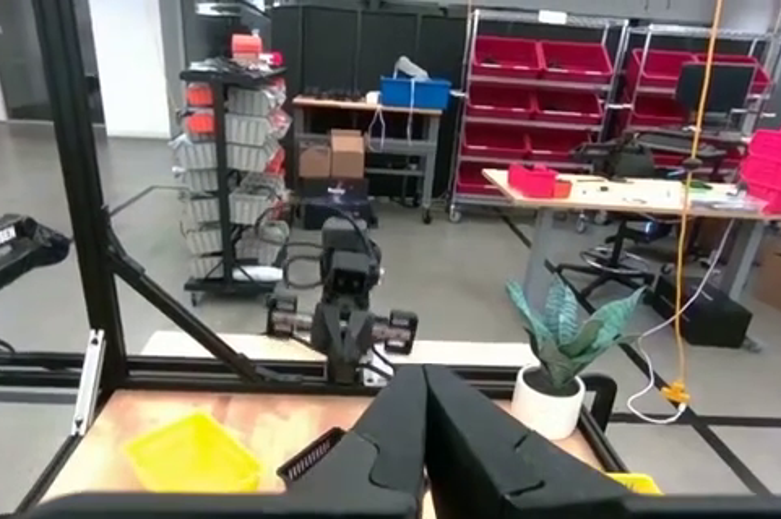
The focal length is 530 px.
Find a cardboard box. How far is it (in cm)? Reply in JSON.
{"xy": [346, 138], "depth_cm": 393.3}
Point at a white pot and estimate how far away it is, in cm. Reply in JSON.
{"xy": [549, 414], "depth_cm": 74.9}
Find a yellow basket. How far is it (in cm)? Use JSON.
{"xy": [189, 459], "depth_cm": 68.1}
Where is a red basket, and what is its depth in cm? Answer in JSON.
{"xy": [578, 64], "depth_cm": 405.1}
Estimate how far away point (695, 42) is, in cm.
425.2
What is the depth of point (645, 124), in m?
4.27
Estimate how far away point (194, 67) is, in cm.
240.4
